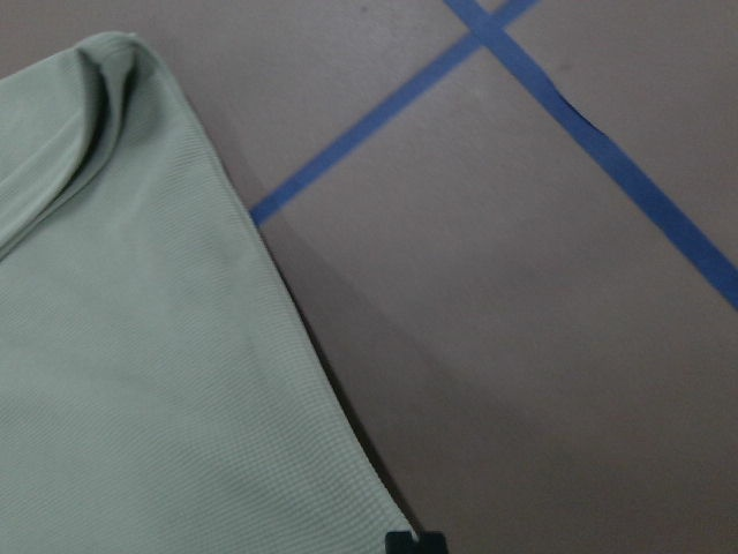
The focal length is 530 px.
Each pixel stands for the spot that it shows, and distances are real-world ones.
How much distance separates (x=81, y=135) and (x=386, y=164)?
0.567 ft

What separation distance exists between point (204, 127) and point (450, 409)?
18.5 cm

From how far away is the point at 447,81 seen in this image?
0.772 ft

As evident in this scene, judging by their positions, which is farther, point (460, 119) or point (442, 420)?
point (460, 119)

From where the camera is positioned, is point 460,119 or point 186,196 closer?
point 460,119

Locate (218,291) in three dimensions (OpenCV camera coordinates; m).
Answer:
(-0.071, 0.008, 0.251)

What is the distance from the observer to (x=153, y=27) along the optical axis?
11.74 inches

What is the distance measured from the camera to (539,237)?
0.21 metres

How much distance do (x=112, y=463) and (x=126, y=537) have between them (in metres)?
0.03

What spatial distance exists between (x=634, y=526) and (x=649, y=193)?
120 millimetres

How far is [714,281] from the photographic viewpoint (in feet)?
0.62

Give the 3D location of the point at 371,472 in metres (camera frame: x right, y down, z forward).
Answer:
(0.001, 0.075, 0.202)

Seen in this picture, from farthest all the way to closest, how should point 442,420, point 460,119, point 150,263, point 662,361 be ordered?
point 150,263
point 460,119
point 442,420
point 662,361

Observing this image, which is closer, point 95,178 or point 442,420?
point 442,420

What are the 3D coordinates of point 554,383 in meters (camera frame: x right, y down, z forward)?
(0.069, 0.041, 0.199)

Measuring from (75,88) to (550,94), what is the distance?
0.25 metres

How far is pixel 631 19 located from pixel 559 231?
0.09 meters

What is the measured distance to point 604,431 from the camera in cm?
19.1

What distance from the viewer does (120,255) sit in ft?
0.89

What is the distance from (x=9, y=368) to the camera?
0.911 feet

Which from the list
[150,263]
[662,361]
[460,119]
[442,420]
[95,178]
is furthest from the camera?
[95,178]

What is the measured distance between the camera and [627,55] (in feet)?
0.70

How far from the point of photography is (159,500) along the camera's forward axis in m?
0.24
